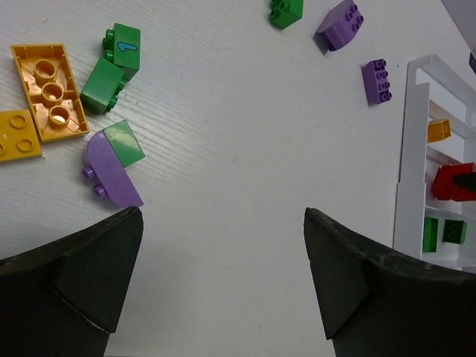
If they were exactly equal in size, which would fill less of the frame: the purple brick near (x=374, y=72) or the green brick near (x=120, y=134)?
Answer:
the purple brick
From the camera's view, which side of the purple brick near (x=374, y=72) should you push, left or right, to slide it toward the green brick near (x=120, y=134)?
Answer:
right
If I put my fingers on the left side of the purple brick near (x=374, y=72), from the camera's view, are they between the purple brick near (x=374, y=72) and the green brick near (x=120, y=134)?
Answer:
yes
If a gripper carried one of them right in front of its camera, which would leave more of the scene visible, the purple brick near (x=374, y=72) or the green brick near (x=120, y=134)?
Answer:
the green brick
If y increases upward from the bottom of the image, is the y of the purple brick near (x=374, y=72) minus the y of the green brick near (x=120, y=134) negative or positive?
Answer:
positive
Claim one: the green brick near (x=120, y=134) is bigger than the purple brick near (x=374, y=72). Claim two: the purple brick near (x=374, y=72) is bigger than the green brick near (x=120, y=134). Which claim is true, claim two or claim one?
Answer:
claim two
